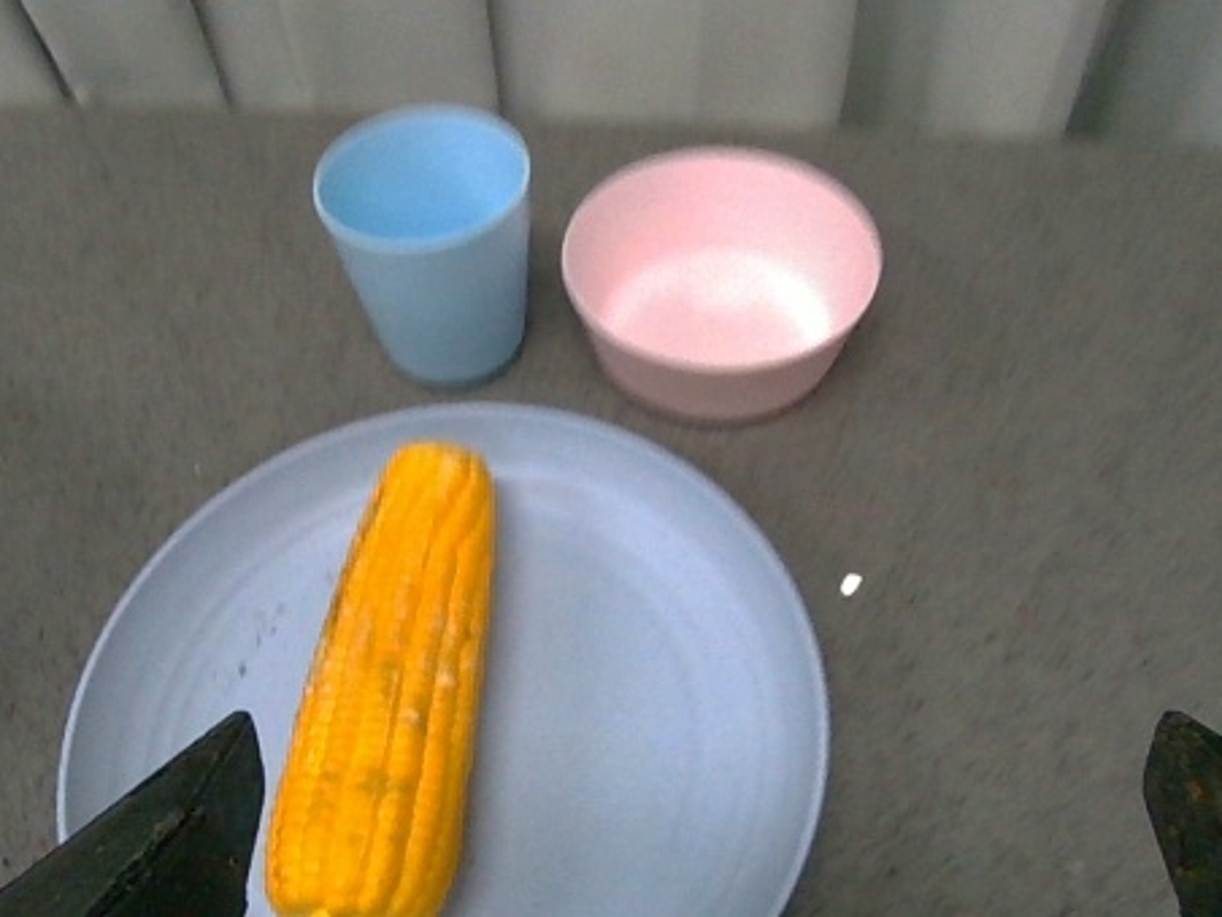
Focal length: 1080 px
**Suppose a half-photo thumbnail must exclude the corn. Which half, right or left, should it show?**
Right.

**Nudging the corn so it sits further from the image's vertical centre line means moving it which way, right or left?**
Left.

